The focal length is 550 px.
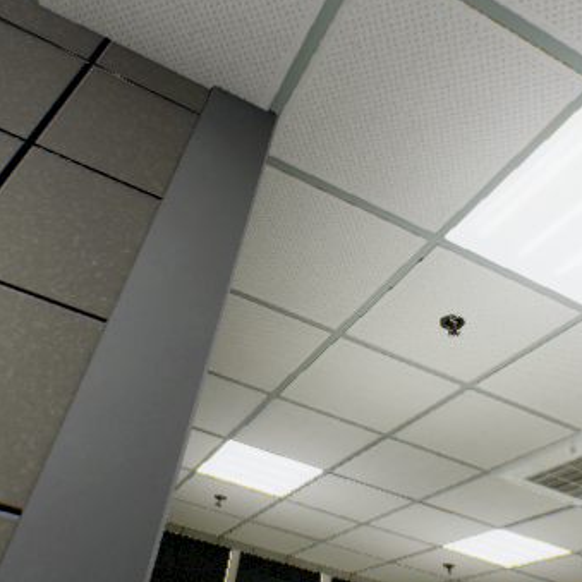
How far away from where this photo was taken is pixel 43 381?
53.2 inches

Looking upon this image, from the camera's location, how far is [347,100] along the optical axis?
2179 millimetres

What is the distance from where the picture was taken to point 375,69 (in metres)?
2.06

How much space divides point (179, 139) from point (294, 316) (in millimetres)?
1630

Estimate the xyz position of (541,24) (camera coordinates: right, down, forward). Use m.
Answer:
(0.87, -0.92, 1.85)

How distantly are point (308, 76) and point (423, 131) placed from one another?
527 mm

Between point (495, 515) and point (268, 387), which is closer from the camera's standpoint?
point (268, 387)

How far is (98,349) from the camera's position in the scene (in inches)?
56.0

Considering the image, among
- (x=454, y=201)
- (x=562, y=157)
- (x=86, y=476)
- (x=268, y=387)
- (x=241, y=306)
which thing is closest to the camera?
(x=86, y=476)

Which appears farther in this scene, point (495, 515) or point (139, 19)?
point (495, 515)

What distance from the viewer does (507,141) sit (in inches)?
87.4

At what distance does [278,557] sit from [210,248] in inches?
273

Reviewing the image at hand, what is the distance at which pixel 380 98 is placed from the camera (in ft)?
7.06

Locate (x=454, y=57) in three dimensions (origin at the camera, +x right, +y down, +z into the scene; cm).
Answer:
(60, -87, 198)

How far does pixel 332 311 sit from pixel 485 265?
0.92 meters

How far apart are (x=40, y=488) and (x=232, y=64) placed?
64.5 inches

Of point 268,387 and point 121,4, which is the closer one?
point 121,4

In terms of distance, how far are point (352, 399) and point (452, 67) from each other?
262 centimetres

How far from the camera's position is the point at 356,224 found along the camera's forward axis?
8.86ft

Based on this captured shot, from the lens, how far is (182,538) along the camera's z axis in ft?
24.2

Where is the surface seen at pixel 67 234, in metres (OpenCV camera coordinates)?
(-0.64, -0.17, 1.59)

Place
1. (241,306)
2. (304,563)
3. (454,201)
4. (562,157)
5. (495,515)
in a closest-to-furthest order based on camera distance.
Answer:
1. (562,157)
2. (454,201)
3. (241,306)
4. (495,515)
5. (304,563)

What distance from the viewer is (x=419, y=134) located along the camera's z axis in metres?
2.25
